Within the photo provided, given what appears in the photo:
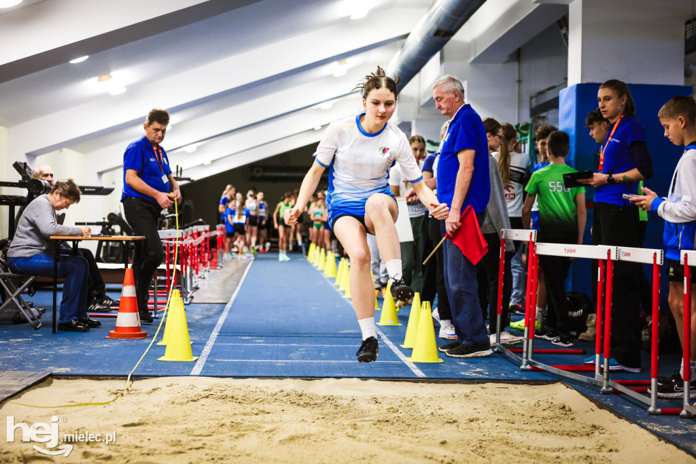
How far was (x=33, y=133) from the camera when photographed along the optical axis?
34.2 ft

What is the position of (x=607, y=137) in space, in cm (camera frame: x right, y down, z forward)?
(187, -68, 452)

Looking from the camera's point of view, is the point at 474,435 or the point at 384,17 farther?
the point at 384,17

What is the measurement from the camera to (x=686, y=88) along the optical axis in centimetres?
650

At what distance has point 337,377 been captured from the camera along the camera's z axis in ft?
12.3

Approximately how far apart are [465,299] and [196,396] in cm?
207

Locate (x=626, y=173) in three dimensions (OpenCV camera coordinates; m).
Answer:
(1.92, -0.41, 4.32)

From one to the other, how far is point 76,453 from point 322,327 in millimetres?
3544

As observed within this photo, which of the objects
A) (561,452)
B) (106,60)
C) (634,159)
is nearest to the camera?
(561,452)

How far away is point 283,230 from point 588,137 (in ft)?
39.3

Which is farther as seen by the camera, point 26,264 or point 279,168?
point 279,168

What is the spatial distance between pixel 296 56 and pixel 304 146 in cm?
1708

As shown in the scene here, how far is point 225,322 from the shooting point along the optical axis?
6047 millimetres

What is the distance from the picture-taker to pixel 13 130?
10188mm

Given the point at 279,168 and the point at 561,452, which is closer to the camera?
the point at 561,452

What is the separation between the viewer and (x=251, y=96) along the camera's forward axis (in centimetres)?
1531

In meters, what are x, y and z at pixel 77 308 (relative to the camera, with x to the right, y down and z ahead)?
(-2.38, 0.67, 5.51)

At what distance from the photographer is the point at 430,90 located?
43.3ft

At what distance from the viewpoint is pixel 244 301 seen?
7.73m

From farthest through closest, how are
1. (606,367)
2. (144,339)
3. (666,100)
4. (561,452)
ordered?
1. (666,100)
2. (144,339)
3. (606,367)
4. (561,452)

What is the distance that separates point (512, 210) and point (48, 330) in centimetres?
433

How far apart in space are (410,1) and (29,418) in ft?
34.6

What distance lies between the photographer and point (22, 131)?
405 inches
